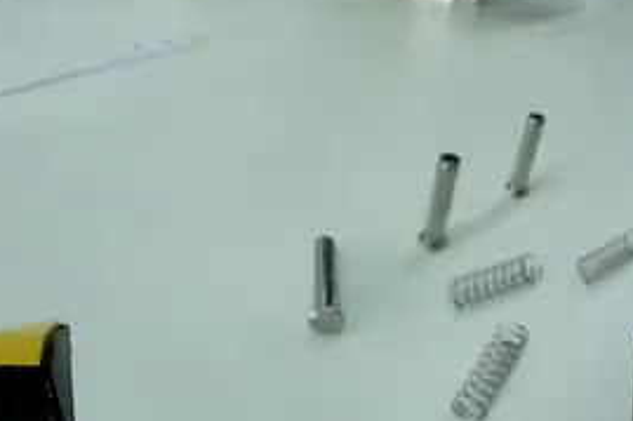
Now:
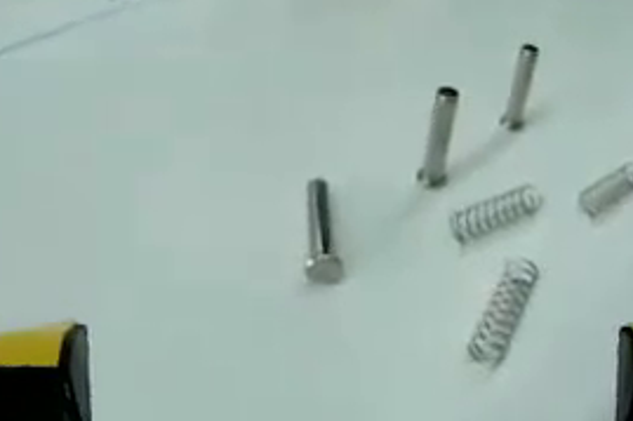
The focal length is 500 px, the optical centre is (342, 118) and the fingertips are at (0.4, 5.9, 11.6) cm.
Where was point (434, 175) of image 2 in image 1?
[434, 237]
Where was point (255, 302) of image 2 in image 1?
[257, 347]
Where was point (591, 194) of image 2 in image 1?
[590, 260]
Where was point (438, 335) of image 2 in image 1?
[428, 392]
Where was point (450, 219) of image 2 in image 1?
[449, 285]
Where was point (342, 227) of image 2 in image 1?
[346, 283]
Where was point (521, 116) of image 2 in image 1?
[525, 183]
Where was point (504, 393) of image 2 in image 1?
out of view
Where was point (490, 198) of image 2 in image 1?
[490, 266]
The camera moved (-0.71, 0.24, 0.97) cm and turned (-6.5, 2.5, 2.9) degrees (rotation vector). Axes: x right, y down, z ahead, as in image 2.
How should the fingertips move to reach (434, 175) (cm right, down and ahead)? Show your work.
In image 1: (434, 237)
Lens distortion: too large to triangulate
Estimated depth ≈ 26.5 cm
Right of the camera = (x − centre x) × depth ÷ focal length = (434 − 342) × 26.5 ÷ 500 = 4.9 cm
Down from the camera = (y − centre y) × depth ÷ focal length = (175 − 118) × 26.5 ÷ 500 = 3.0 cm
From the fingertips = (right, down, depth) − fingertips = (4.9, 3.0, 26.5) − (0.4, 5.9, 11.6) = (4.5, -2.9, 14.9) cm
Between the fingers? no
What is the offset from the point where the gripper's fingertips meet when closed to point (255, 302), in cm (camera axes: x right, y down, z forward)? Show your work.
In image 1: (257, 347)
Lens distortion: too large to triangulate
Estimated depth ≈ 20.4 cm
Right of the camera ≈ -3.8 cm
Down from the camera ≈ 8.0 cm
From the fingertips = (right, down, depth) − fingertips = (-3.8, 8.0, 20.4) − (0.4, 5.9, 11.6) = (-4.2, 2.1, 8.8) cm
Between the fingers? no
